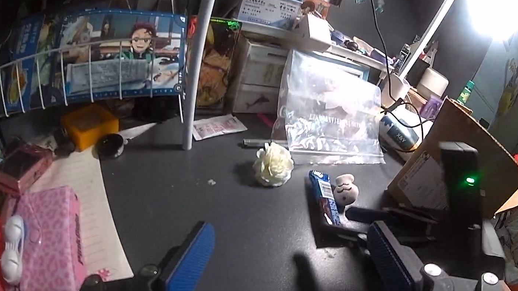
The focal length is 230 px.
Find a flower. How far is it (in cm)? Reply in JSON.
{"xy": [273, 165], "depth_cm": 27.0}
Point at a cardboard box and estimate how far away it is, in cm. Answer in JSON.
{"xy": [421, 178], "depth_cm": 29.3}
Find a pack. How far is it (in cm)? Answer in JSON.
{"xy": [323, 197], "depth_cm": 27.2}
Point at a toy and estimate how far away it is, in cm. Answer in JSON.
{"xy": [346, 193], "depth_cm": 28.4}
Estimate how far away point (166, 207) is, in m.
0.207
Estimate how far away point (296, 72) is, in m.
0.319
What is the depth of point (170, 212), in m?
0.204
